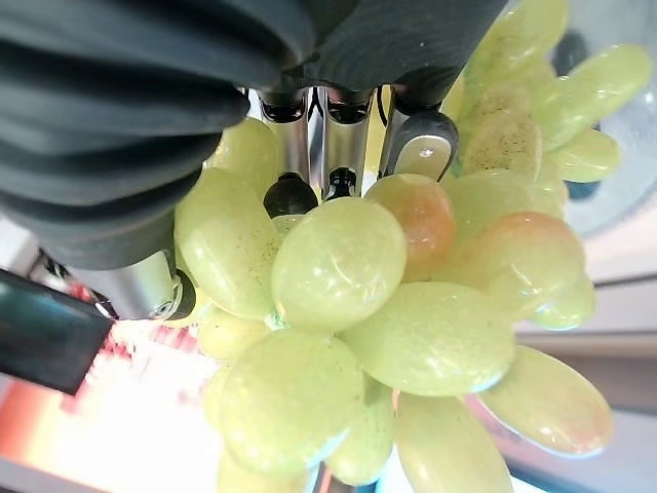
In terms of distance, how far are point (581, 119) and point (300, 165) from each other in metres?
0.109

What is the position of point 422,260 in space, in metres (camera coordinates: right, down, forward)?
(0.026, -0.001, 0.077)

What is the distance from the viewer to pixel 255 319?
0.083 metres

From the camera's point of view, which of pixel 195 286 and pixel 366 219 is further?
pixel 195 286

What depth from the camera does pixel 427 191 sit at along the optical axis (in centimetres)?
7.9

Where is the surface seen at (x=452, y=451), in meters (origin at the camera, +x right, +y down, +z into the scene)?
(0.029, 0.040, 0.069)

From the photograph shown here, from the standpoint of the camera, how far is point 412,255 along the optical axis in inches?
3.00

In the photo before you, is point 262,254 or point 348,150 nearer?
point 262,254

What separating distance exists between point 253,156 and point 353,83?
0.043 m

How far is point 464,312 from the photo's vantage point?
6.7 cm

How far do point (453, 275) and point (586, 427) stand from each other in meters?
0.041

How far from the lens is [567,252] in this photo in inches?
2.72

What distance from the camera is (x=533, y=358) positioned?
7.7 centimetres

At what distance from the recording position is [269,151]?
111 mm

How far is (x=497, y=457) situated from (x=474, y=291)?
0.126ft

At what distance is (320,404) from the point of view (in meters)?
0.064

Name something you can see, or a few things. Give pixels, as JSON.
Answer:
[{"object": "grapes", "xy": [389, 308]}]
